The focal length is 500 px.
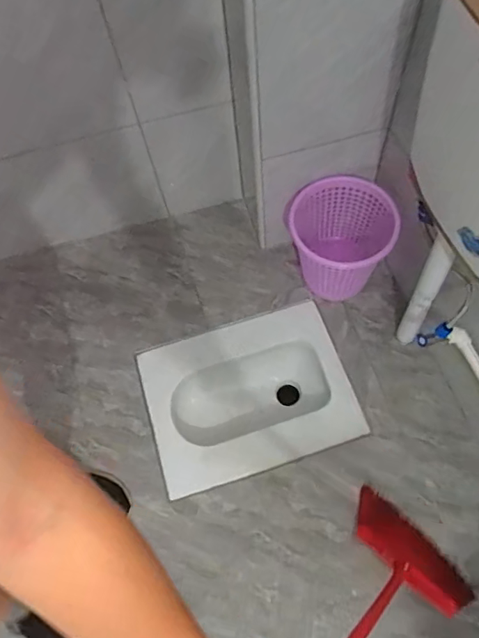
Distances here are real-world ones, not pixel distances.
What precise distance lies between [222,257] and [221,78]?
532 millimetres

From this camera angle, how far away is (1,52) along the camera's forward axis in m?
1.16

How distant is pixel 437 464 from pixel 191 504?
2.050 ft

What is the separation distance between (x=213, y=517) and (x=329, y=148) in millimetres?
971

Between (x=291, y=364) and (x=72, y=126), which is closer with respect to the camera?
(x=72, y=126)

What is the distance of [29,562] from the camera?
297 mm

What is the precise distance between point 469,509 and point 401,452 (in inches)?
7.75

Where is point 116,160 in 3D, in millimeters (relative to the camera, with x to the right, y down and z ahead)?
(-340, -440, 1376)

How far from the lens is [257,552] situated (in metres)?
1.20

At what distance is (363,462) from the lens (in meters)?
1.28

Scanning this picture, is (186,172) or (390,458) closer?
(390,458)

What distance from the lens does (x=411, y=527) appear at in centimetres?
117.6

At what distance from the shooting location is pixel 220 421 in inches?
58.16

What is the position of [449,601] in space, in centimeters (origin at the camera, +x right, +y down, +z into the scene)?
(44.5, 59.9, 105.8)

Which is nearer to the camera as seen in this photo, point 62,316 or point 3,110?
point 3,110

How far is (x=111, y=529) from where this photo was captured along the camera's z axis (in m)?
0.31

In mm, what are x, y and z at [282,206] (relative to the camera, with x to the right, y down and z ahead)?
(121, -317, 1388)

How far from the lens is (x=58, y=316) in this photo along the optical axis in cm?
149.8

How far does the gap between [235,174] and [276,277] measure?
1.083 feet

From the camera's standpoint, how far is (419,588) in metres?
1.10

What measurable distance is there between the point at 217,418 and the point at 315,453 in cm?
32.3
